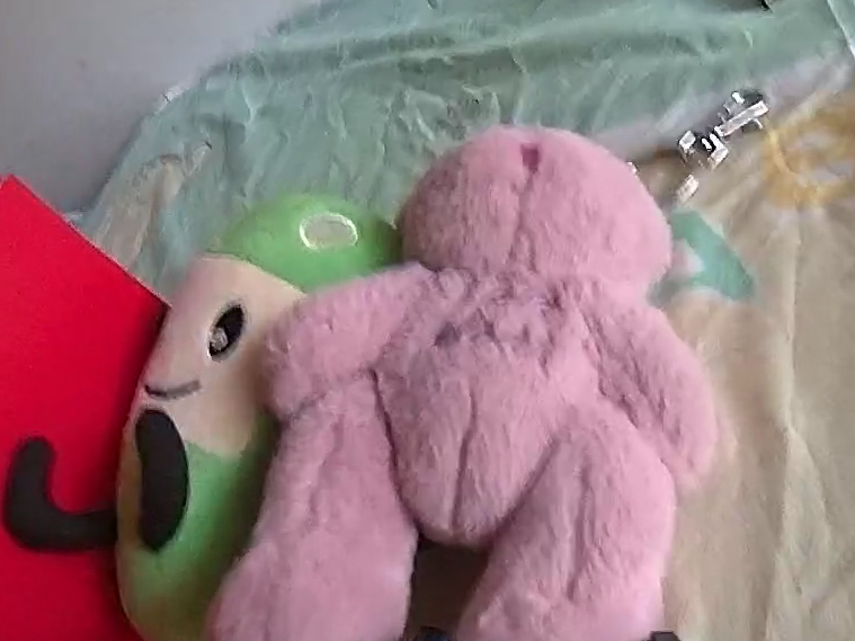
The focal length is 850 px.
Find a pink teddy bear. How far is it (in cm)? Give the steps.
Location: (498, 390)
Endpoints: (265, 386), (676, 490)
Size in the image = sqrt((676 - 265)^2 + (490 - 386)^2) = 424 px
Physical size ≈ 9.0 cm
Depth = focal length * physical size / size in the image = 850 * 9.0 / 424 = 18.0 cm
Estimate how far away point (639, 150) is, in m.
0.257
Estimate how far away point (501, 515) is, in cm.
16.8
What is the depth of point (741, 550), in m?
0.174
